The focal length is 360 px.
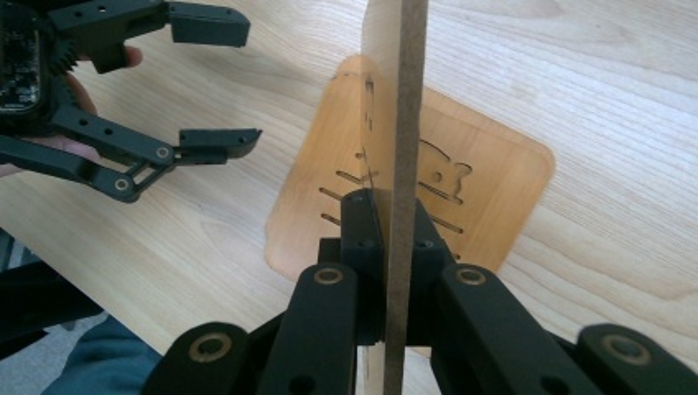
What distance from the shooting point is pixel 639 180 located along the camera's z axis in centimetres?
18.6

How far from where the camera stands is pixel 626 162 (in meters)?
0.187

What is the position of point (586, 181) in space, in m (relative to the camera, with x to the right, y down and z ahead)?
(0.130, -0.008, 0.193)

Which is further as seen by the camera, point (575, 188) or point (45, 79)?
point (575, 188)

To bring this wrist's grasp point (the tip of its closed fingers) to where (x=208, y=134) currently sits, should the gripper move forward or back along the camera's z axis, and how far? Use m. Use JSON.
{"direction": "forward", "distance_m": 0.062}

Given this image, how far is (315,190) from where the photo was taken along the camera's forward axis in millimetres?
235

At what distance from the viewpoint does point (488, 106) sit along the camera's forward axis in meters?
0.204

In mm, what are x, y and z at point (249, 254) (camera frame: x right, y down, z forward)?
(-73, 42, 266)

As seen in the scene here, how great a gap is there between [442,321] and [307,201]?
0.172 meters

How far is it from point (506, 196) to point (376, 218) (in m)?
0.133

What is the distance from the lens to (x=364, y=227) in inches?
3.57

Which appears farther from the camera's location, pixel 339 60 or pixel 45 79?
pixel 339 60

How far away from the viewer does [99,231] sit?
0.314m

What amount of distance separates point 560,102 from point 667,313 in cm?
12.5

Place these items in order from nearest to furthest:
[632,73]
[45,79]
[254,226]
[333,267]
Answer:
[333,267], [45,79], [632,73], [254,226]

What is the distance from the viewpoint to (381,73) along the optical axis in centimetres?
8.1

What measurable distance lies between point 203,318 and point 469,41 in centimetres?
27.7

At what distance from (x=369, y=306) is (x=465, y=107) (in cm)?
15.9

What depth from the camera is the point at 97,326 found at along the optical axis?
0.356 m

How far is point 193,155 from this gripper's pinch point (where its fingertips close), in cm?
11.0

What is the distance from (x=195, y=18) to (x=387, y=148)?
168 mm

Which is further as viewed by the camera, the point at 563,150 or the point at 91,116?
the point at 563,150

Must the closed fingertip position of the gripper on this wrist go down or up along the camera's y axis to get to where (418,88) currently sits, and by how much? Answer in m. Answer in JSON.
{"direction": "up", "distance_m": 0.025}

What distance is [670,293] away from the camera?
0.187 m

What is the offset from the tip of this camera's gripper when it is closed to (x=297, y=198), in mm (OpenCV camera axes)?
(-43, -6, 128)

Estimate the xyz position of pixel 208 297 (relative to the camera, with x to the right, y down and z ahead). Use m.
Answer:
(-0.111, 0.079, 0.283)

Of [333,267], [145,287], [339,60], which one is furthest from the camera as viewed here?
[145,287]
